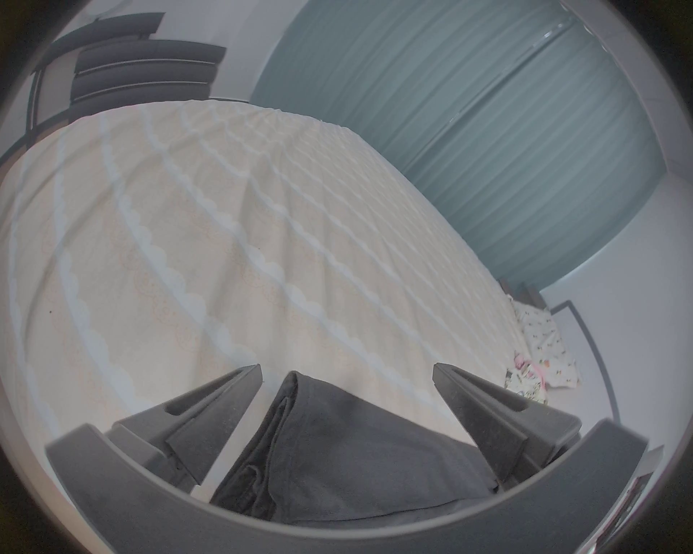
the surface at 219,339 distance to camera = 12 cm
range to the surface at 224,324 = 13 cm
the surface at 252,321 distance from lens = 14 cm
3D dist the surface at 219,339 to the surface at 178,282 = 6 cm
real distance the surface at 218,323 to the surface at 443,343 = 32 cm
